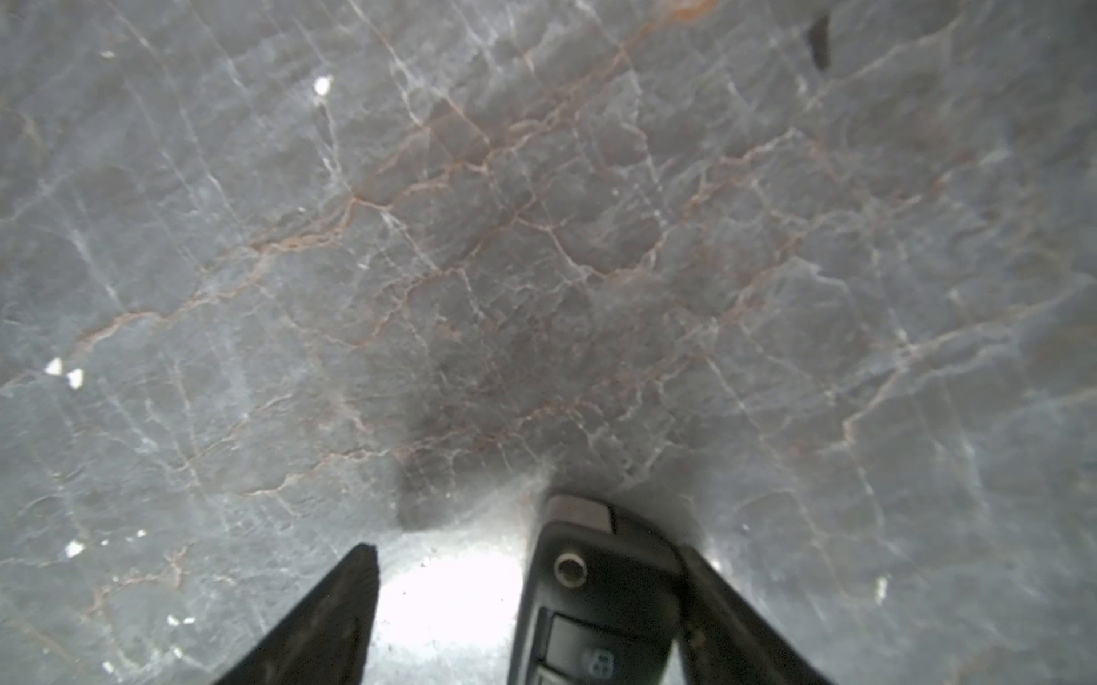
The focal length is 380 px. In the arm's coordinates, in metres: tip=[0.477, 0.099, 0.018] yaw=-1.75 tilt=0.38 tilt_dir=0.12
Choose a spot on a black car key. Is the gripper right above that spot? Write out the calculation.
Black car key: pixel (599, 599)
Spot straight below the gripper: (530, 561)
Offset right in the picture ≈ 0.015 m
Offset up in the picture ≈ 0.006 m, after correcting for the viewing angle (in raw pixels, the point is below the landing spot)
Picture right, in the arm's axes = (cos(yaw), sin(yaw)) = (cos(-1.75), sin(-1.75)) = (-0.178, -0.984)
Picture up, in the arm's axes = (-sin(yaw), cos(yaw)) = (0.984, -0.178)
Move = offset right × picture right + offset up × picture up = 0.015 × (-0.178, -0.984) + 0.006 × (0.984, -0.178) = (0.003, -0.016) m
Goal = tip + move = (0.477, 0.099) + (0.003, -0.016) = (0.480, 0.083) m
Length of the move = √(0.003² + (-0.016)²) = 0.016 m
Lined up (within 0.02 m)? 0.016 < 0.02, so yes
